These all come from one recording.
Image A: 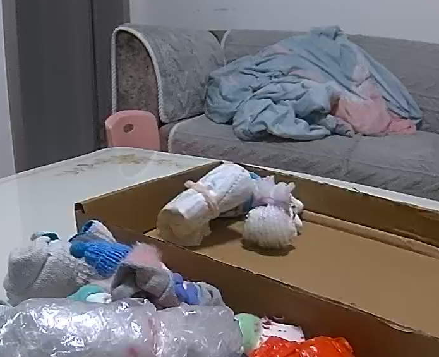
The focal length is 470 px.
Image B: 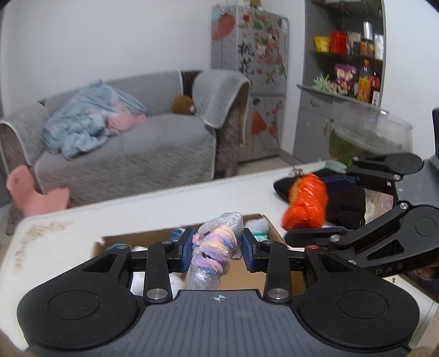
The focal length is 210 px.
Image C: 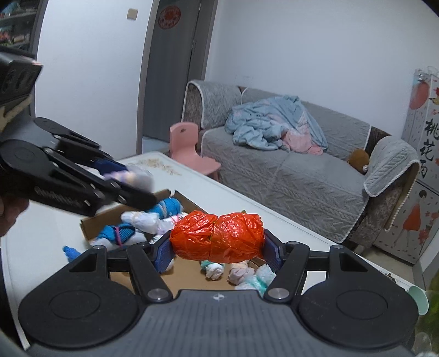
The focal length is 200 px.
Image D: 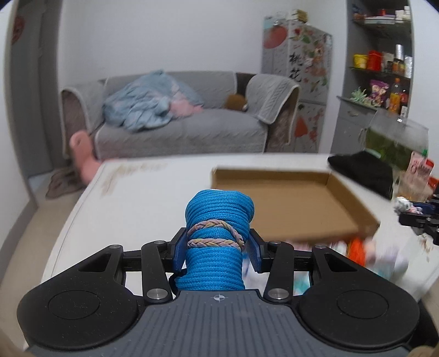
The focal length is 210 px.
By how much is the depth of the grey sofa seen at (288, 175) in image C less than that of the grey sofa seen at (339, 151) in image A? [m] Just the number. 0.24
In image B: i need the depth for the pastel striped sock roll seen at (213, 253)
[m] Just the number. 0.12
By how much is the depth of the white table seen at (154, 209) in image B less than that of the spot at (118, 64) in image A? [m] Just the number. 1.13
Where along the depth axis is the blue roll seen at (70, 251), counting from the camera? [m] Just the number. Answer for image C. 0.25
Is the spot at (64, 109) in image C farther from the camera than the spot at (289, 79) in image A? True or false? False
